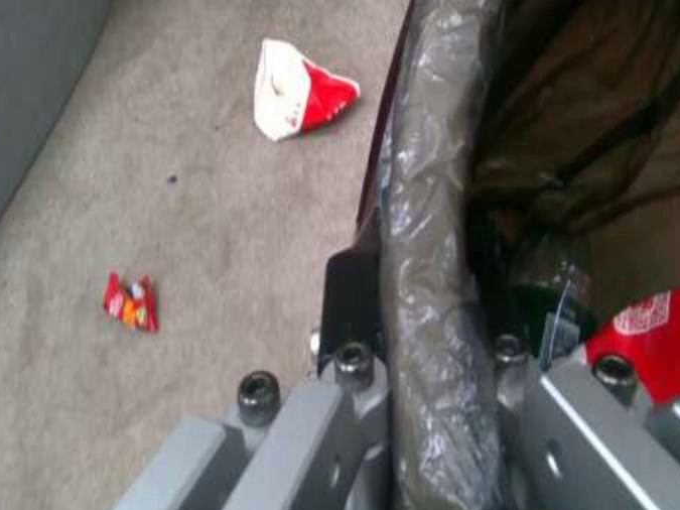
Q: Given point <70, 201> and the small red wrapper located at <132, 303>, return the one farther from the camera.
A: Point <70, 201>
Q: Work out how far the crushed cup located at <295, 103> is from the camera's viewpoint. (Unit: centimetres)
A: 68.6 centimetres
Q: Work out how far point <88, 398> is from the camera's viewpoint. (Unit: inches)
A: 23.0 inches
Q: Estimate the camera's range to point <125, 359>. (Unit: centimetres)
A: 60.0 centimetres
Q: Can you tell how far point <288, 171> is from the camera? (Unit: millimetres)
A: 685 millimetres
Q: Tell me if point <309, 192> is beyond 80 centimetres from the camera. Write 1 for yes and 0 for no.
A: 0
